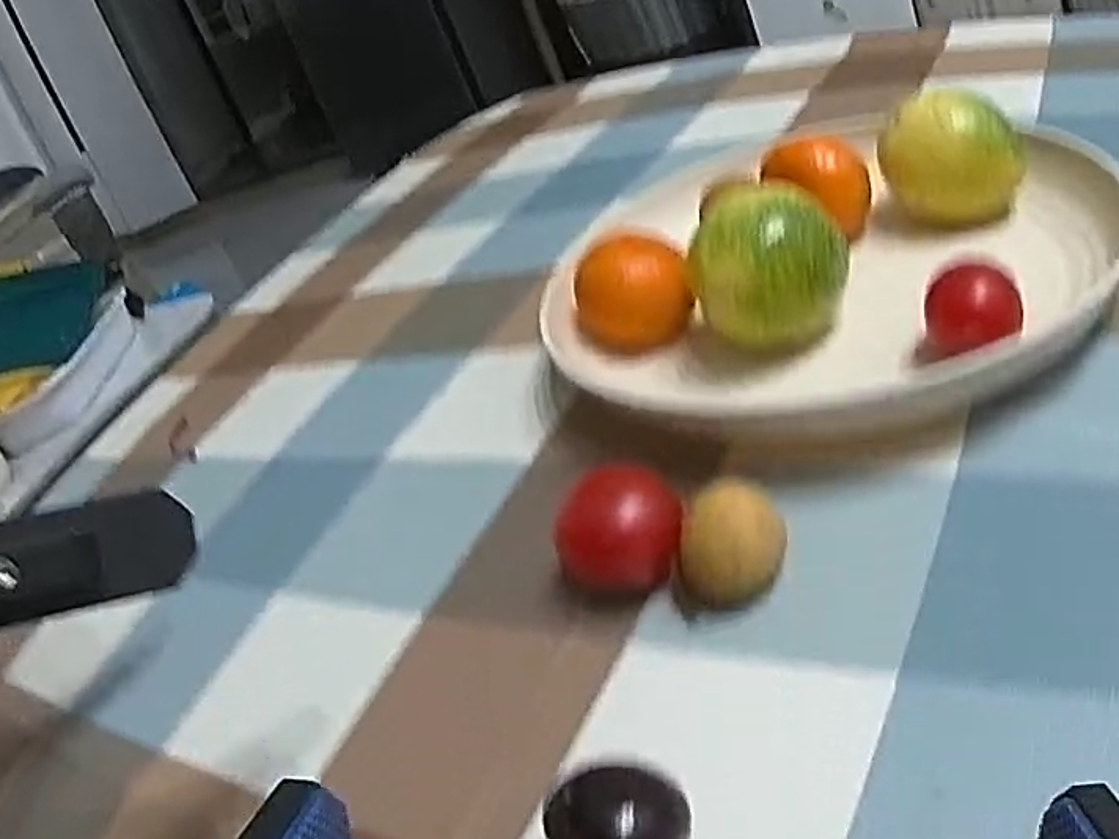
(1) To centre the small brown fruit near (731, 541) in a zoomed-in view, which direction should the view window pan, left or right?
Solution: Right.
(2) In an unmirrored copy of the camera image, which side of the red tomato near (972, 305) would the small brown fruit near (731, 541) appear on: left or right?
Solution: Left.
(3) Should a person facing the camera turn right to look at the red tomato near (972, 305)?
Solution: No.
